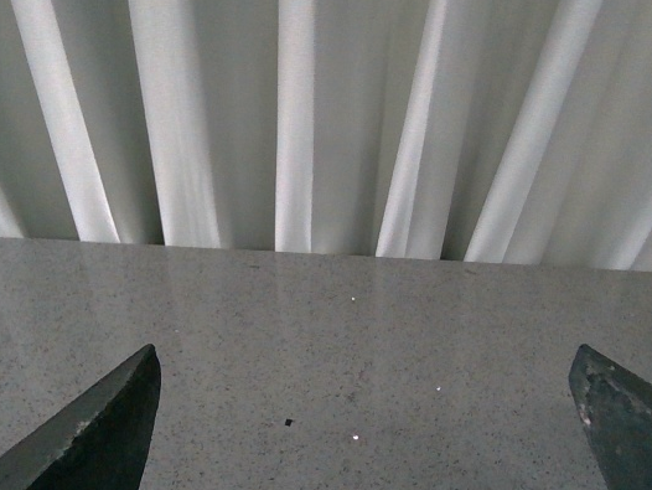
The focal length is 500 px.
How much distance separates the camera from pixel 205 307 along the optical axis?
56.1 cm

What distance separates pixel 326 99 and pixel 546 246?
1.157 ft

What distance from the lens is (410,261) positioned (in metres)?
0.667

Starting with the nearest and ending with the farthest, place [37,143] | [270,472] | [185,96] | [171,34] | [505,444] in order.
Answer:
[270,472] → [505,444] → [171,34] → [185,96] → [37,143]

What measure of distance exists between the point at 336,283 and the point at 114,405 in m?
0.539

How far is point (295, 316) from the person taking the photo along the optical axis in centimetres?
55.2

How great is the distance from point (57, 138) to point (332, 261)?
37.2 cm

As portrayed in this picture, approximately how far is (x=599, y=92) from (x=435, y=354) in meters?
0.333

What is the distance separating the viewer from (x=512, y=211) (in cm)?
61.5

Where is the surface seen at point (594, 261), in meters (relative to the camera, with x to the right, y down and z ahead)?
(0.367, 0.022, 0.682)

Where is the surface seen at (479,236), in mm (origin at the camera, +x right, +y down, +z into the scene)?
(199, -11, 650)

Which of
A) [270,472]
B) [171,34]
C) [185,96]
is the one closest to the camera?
[270,472]

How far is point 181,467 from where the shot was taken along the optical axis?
38.0cm

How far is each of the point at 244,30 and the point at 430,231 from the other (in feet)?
1.078

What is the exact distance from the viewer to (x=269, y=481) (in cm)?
37.4

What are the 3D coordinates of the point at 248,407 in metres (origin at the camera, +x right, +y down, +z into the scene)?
(-0.069, 0.145, 0.436)

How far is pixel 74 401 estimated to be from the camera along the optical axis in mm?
78

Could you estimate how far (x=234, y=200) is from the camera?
0.650m

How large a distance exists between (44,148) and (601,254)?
2.467ft

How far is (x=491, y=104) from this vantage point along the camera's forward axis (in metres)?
0.576

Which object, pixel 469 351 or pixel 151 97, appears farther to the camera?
pixel 151 97

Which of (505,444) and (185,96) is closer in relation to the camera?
(505,444)

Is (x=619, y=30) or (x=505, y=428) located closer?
(x=505, y=428)
